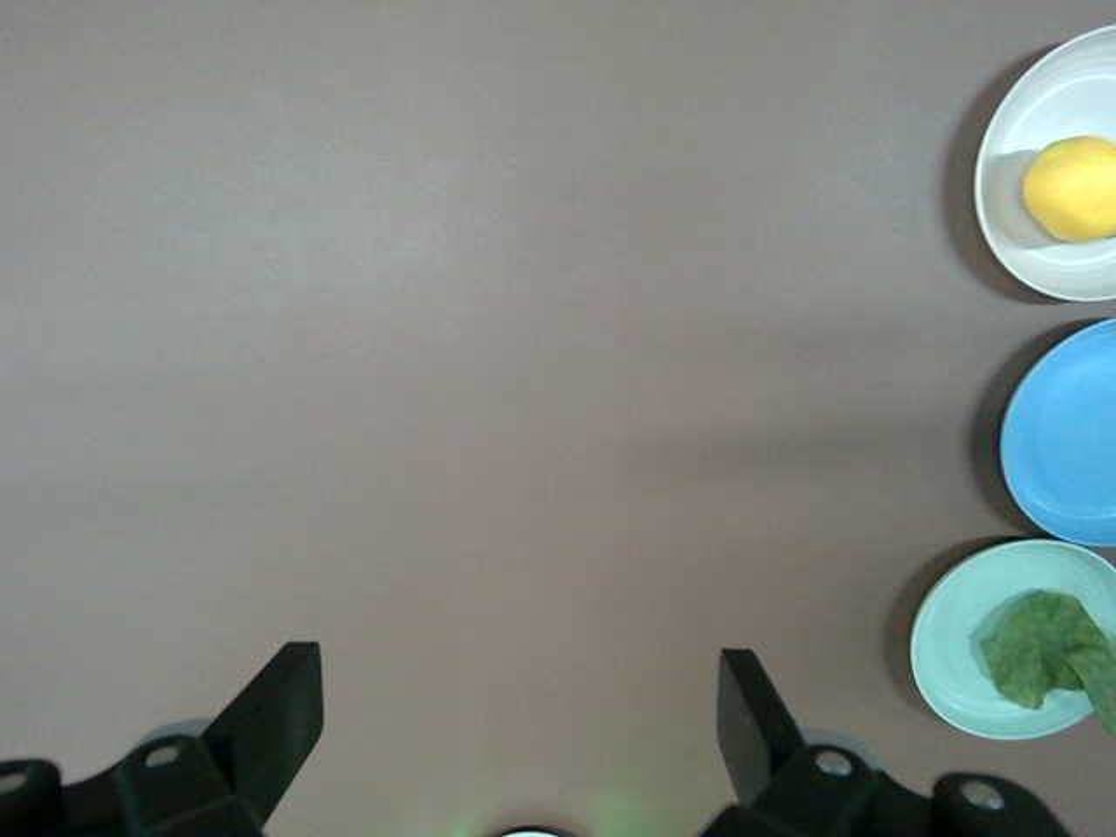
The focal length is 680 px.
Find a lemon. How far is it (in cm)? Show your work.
Location: (1069, 187)
Edges: (1068, 138), (1068, 241)
Apparent span = 241 − 138 = 103 px
Real span ≈ 7.3 cm
Depth = focal length × real span ÷ apparent span = 680 × 7.3 ÷ 103 = 48.2 cm
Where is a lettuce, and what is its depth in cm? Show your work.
Location: (1047, 647)
Edges: (1042, 705), (1074, 597)
Apparent span = √((1074 − 1042)² + (705 − 597)²) = 113 px
Real span ≈ 10.1 cm
Depth = focal length × real span ÷ apparent span = 680 × 10.1 ÷ 113 = 60.8 cm
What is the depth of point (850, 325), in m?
0.566
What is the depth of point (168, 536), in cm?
62.2
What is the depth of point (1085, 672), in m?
0.569
